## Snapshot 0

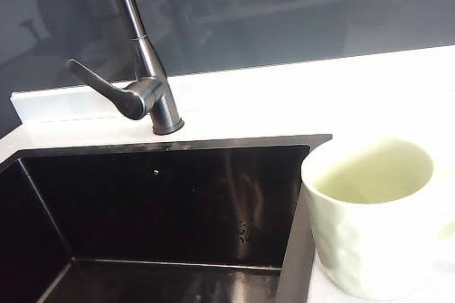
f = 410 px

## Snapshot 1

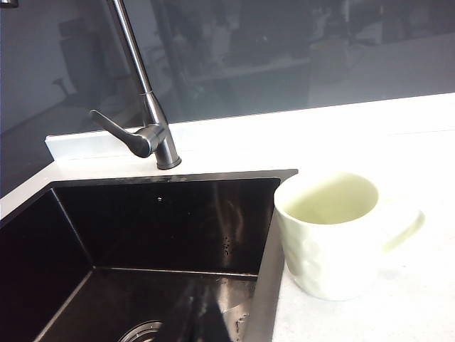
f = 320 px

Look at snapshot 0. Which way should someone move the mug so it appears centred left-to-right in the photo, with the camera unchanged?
Left.
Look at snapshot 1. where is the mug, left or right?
Right.
